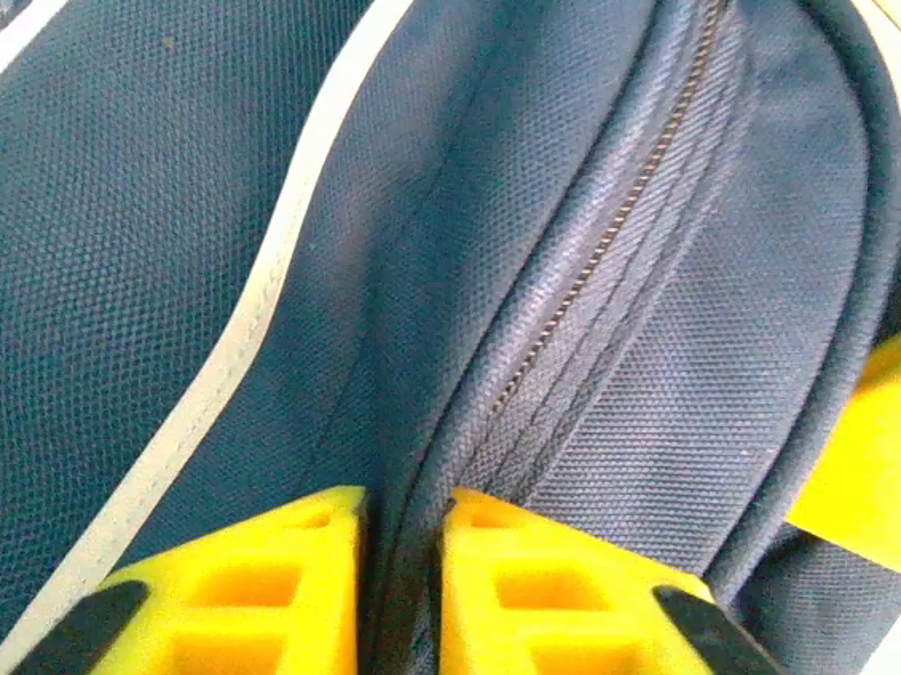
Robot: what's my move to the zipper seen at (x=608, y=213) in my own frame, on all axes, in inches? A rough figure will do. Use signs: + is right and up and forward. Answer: (1, 2, 0)
